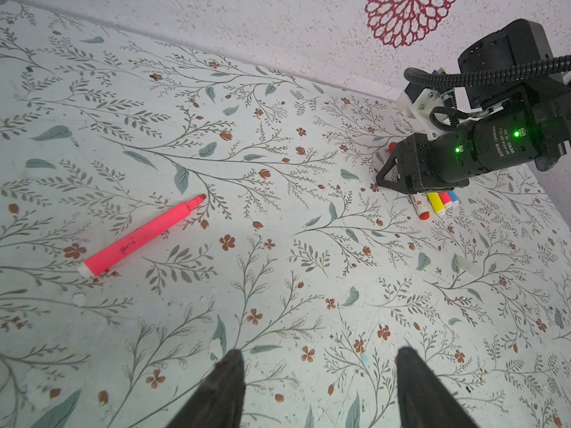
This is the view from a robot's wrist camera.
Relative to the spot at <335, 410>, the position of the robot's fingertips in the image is higher.
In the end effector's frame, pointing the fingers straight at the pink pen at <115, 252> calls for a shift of 18.1 cm left and 4.8 cm down.
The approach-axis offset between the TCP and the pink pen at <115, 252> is 13.6 cm.
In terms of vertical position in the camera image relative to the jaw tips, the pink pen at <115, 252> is further up.
